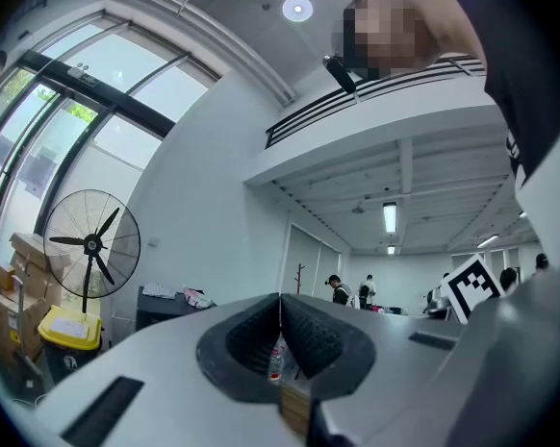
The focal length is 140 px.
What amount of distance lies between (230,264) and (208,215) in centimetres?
80.3

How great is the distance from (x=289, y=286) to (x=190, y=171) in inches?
117.36

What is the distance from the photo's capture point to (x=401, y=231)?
3360 millimetres

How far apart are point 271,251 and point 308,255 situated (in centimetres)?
147.6

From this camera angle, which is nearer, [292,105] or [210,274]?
[210,274]

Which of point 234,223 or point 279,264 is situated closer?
point 234,223

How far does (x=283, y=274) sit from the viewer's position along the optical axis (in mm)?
2958

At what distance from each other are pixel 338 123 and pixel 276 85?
2.852 metres

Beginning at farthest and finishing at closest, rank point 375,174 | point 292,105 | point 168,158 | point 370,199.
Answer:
point 292,105, point 370,199, point 375,174, point 168,158

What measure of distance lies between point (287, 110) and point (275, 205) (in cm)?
260.2

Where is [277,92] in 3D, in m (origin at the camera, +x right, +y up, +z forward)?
(-0.056, 3.364, 2.946)

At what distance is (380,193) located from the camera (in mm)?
2373

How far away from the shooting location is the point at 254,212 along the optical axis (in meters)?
2.518

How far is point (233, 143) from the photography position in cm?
221.6

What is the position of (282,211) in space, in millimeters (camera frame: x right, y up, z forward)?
(52, 269, 3095)

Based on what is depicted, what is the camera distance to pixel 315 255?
4.158 meters

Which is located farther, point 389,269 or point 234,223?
point 389,269

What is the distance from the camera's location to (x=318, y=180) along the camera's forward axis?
2468mm

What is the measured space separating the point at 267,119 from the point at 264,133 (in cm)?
49.4

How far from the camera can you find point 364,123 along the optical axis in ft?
3.737

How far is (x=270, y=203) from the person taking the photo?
2.833 metres

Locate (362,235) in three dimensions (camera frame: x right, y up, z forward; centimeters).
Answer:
(282.9, -44.3, 460.7)

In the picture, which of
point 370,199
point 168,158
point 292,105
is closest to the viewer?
point 168,158
